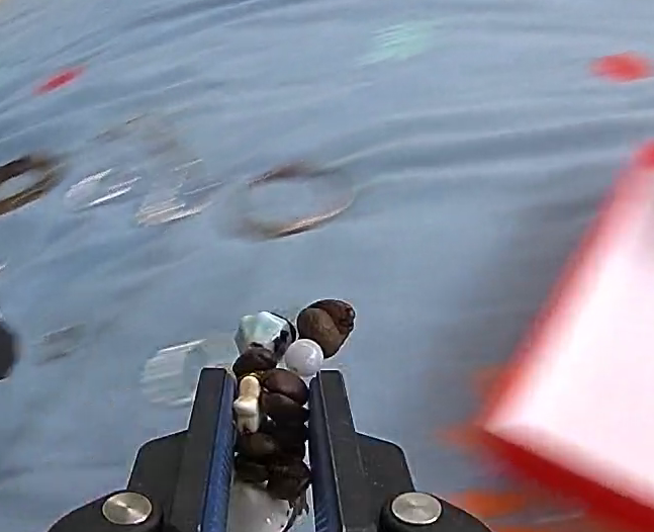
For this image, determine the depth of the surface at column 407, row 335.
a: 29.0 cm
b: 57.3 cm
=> a
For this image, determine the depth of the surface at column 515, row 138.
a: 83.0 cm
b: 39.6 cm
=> b
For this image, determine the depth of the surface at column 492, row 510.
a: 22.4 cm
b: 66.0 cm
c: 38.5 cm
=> a
